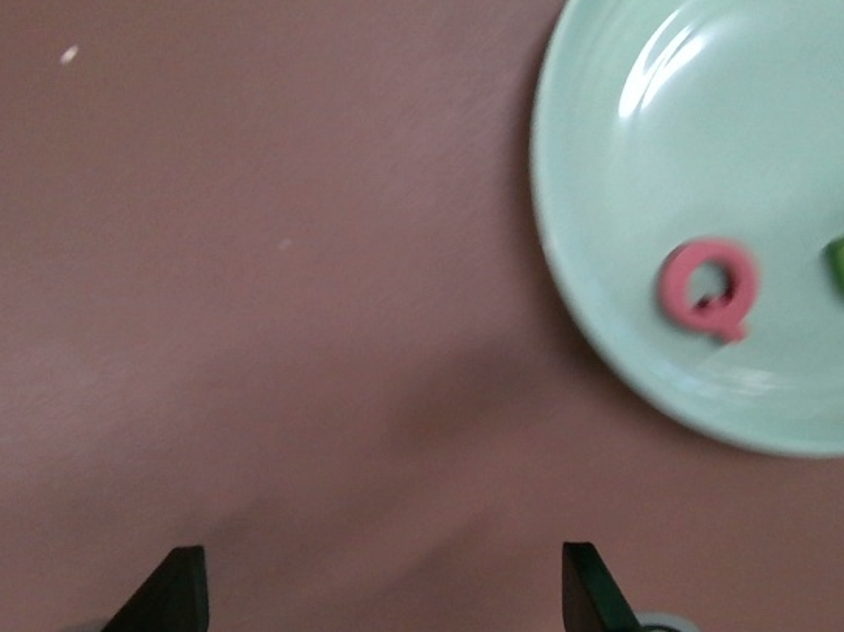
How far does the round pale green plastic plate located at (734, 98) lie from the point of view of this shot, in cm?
Looks like 20.7 cm.

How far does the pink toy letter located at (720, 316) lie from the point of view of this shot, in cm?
Looks like 20.9 cm.

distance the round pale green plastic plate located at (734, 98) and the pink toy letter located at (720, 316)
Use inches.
It comes to 3.0 in.

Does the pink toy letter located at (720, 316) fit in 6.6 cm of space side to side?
yes

